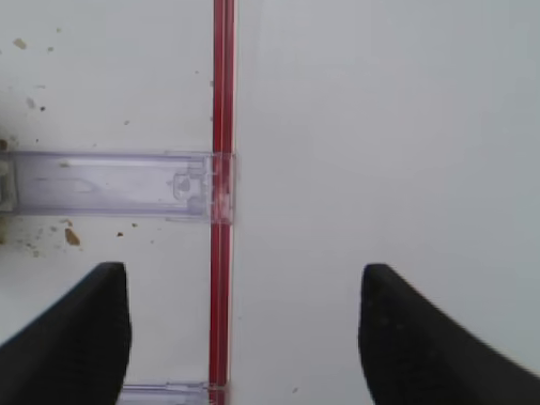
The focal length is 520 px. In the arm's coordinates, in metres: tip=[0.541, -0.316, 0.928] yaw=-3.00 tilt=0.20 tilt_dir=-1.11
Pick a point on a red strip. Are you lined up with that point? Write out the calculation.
Red strip: pixel (222, 134)
Going straight down, the gripper lands at: (262, 167)
Offset right in the picture ≈ -0.021 m
Offset up in the picture ≈ 0.018 m
Picture right, in the arm's axes = (cos(yaw), sin(yaw)) = (cos(-3.00), sin(-3.00)) = (-0.990, -0.141)
Picture up, in the arm's axes = (-sin(yaw), cos(yaw)) = (0.141, -0.990)
Move = offset right × picture right + offset up × picture up = -0.021 × (-0.990, -0.141) + 0.018 × (0.141, -0.990) = (0.023, -0.015) m
Target = tip + move = (0.541, -0.316) + (0.023, -0.015) = (0.564, -0.331) m
Length of the move = √(0.023² + (-0.015)²) = 0.027 m
Lined up (within 0.02 m)? 0.027 ≥ 0.02, so no
